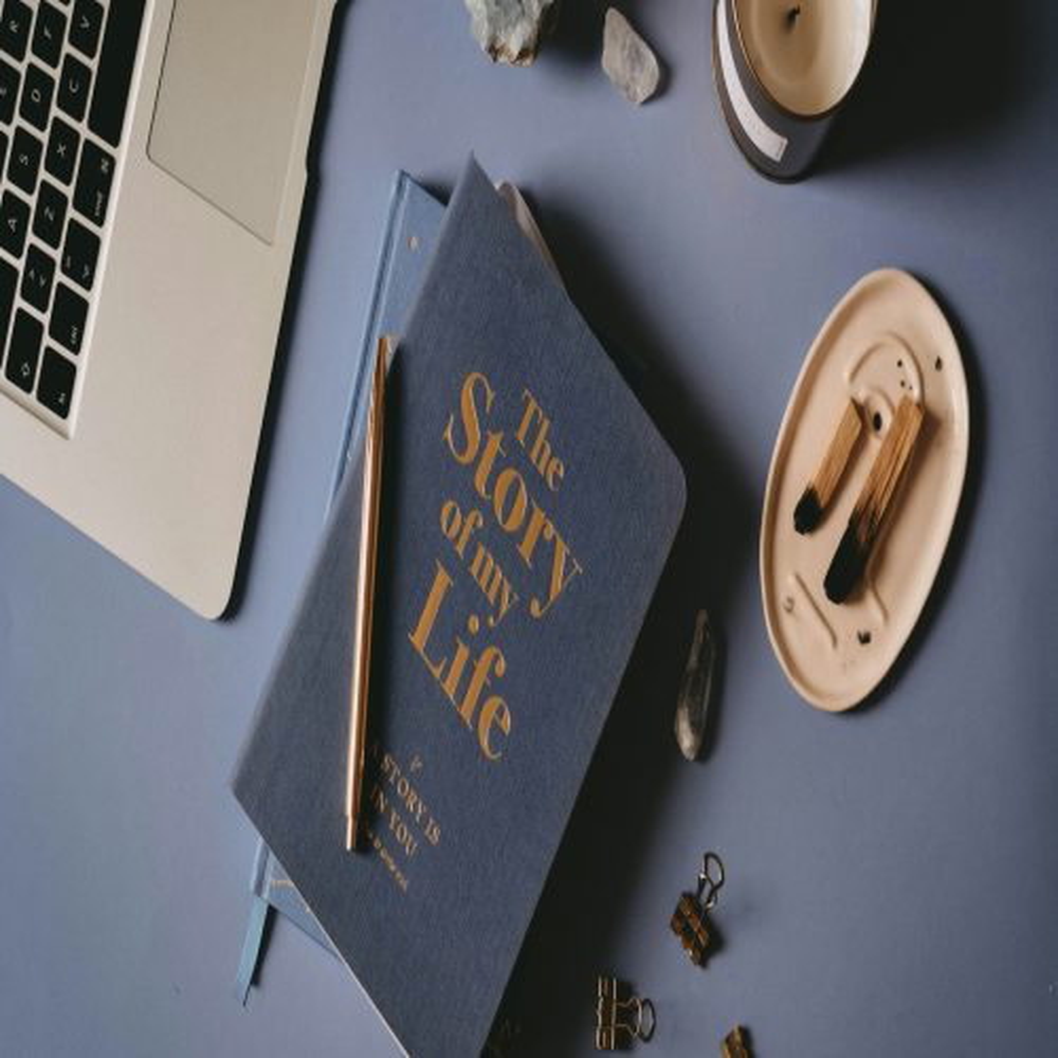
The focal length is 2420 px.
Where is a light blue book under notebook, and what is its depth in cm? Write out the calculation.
Pixel: (381, 320)
Edges: (242, 999), (413, 180)
Span in pixels = √((413 - 242)² + (999 - 180)²) = 837 px
Real span ≈ 24.9 cm
Depth = focal length · real span / span in pixels = 2420 · 24.9 / 837 = 72.0 cm
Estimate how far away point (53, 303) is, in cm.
70.4
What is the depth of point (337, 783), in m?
0.652
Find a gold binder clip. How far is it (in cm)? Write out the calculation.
Pixel: (699, 910)
Edges: (688, 957), (714, 853)
Span in pixels = √((714 - 688)² + (957 - 853)²) = 107 px
Real span ≈ 2.9 cm
Depth = focal length · real span / span in pixels = 2420 · 2.9 / 107 = 65.6 cm
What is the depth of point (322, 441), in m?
0.734
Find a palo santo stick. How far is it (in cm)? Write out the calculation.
Pixel: (872, 502)
Edges: (832, 602), (915, 403)
Span in pixels = √((915 - 832)² + (602 - 403)²) = 216 px
Real span ≈ 5.8 cm
Depth = focal length · real span / span in pixels = 2420 · 5.8 / 216 = 65.0 cm
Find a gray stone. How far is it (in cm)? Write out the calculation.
Pixel: (697, 688)
Edges: (688, 758), (705, 612)
Span in pixels = √((705 - 688)² + (758 - 612)²) = 147 px
Real span ≈ 4.1 cm
Depth = focal length · real span / span in pixels = 2420 · 4.1 / 147 = 67.5 cm
